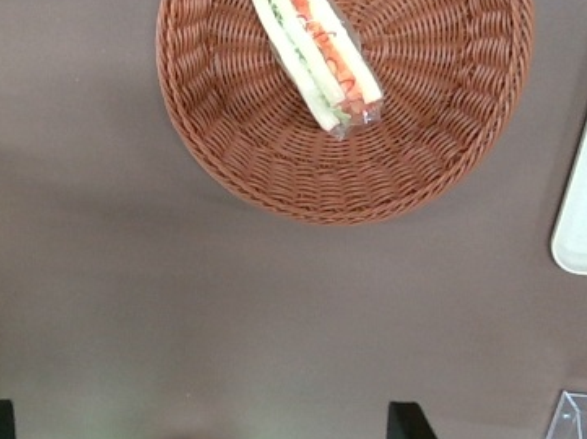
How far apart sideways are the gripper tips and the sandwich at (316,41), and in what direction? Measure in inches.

2.3 inches right

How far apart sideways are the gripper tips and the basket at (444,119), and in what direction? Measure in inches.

7.1 inches right

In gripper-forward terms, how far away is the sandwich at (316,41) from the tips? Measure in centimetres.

31.6 centimetres

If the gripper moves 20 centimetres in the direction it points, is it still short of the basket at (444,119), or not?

yes

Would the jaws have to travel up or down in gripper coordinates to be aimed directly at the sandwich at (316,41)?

up

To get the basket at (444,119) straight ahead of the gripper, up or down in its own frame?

up

